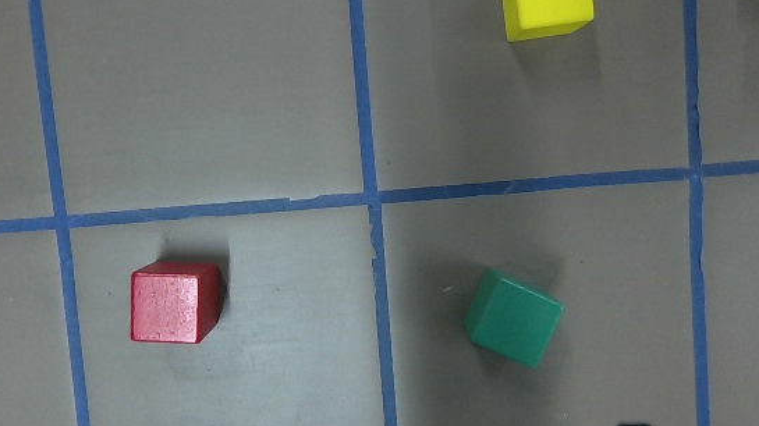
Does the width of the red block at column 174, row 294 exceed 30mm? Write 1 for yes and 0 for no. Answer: 1
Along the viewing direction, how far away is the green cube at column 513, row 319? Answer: About 44.9cm.
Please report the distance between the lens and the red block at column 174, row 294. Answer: About 45.7cm.
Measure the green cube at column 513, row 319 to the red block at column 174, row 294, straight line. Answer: About 23.6cm.
